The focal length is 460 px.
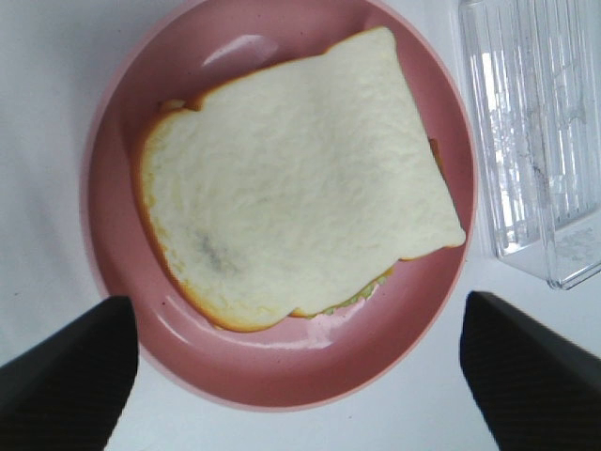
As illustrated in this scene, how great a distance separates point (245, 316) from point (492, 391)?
11.5 centimetres

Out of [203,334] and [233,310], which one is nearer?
[233,310]

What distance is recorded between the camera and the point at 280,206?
0.19m

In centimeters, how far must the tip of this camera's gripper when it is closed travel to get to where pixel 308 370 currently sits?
14.4

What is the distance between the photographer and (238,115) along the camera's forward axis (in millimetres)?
182

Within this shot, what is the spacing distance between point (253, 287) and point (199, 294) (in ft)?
0.07

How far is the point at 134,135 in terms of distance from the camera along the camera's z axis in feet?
0.66

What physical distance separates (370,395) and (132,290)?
0.17 metres

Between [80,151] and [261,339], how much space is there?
12.8 centimetres

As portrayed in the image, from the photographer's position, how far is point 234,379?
0.758 ft

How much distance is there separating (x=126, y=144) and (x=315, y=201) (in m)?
0.09

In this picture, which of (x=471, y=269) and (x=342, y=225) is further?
(x=471, y=269)

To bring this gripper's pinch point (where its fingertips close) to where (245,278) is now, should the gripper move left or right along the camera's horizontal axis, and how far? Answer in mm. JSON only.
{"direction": "left", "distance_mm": 22}

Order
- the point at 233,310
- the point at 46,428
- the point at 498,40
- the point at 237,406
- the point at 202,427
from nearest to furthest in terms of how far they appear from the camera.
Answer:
the point at 46,428 → the point at 233,310 → the point at 237,406 → the point at 202,427 → the point at 498,40

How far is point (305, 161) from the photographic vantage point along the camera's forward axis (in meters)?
0.19

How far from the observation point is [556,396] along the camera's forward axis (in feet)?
0.27

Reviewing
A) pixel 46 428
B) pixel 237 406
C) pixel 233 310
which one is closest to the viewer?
pixel 46 428

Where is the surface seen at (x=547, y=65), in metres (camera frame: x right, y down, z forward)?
(0.171, -0.096, 0.323)

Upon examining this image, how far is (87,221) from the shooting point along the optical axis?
18.9cm

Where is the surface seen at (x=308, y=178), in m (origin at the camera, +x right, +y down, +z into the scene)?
(0.004, -0.011, 0.192)

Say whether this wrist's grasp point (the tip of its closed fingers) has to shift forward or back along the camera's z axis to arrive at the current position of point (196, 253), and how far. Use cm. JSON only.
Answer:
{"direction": "forward", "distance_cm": 6.4}

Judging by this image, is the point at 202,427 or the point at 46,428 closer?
the point at 46,428

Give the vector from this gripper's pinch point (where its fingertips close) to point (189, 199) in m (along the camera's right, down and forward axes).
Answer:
(-0.042, -0.034, 0.058)

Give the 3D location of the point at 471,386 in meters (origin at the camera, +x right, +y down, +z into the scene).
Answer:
(0.043, 0.045, 0.117)

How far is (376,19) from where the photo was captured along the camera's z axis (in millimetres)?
230

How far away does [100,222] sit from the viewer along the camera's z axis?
19.6 centimetres
